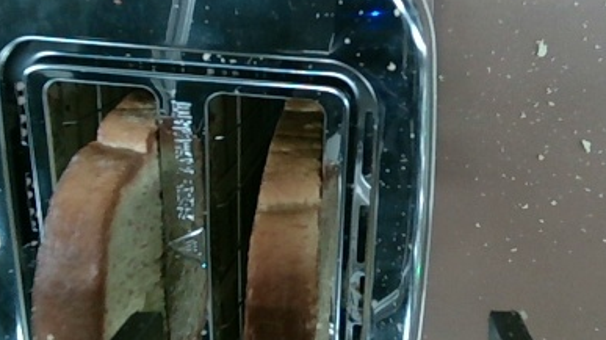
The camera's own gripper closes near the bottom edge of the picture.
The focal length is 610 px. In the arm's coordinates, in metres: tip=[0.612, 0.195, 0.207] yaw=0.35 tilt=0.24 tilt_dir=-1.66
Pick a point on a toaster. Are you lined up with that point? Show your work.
Toaster: pixel (223, 5)
Where the gripper would land: (327, 328)
Offset right in the picture ≈ -0.032 m
Offset up in the picture ≈ 0.083 m
Picture right, in the arm's axes = (cos(yaw), sin(yaw)) = (cos(0.35), sin(0.35)) = (0.939, 0.343)
Picture up, in the arm's axes = (-sin(yaw), cos(yaw)) = (-0.343, 0.939)
Move = offset right × picture right + offset up × picture up = -0.032 × (0.939, 0.343) + 0.083 × (-0.343, 0.939) = (-0.059, 0.067) m
Target = tip + move = (0.612, 0.195) + (-0.059, 0.067) = (0.553, 0.262) m
Distance to move = √((-0.059)² + 0.067²) = 0.089 m
Lined up (within 0.02 m)? 0.089 ≥ 0.02, so no
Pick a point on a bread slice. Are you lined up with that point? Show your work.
Bread slice: pixel (288, 295)
Where the gripper would land: (327, 328)
Offset right in the picture ≈ -0.008 m
Offset up in the picture ≈ 0.015 m
Picture right, in the arm's axes = (cos(yaw), sin(yaw)) = (cos(0.35), sin(0.35)) = (0.939, 0.343)
Picture up, in the arm's axes = (-sin(yaw), cos(yaw)) = (-0.343, 0.939)
Move = offset right × picture right + offset up × picture up = -0.008 × (0.939, 0.343) + 0.015 × (-0.343, 0.939) = (-0.013, 0.011) m
Target = tip + move = (0.612, 0.195) + (-0.013, 0.011) = (0.599, 0.206) m
Distance to move = √((-0.013)² + 0.011²) = 0.017 m
Lined up (within 0.02 m)? 0.017 < 0.02, so yes
